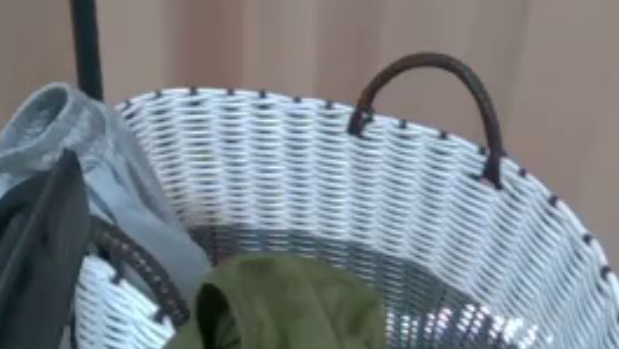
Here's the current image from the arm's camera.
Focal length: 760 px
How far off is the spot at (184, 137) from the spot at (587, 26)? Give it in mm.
465
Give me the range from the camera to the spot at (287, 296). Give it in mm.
378
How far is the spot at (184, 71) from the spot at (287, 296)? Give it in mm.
597
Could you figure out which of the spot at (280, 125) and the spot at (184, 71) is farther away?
spot at (184, 71)
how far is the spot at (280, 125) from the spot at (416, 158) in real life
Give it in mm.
133
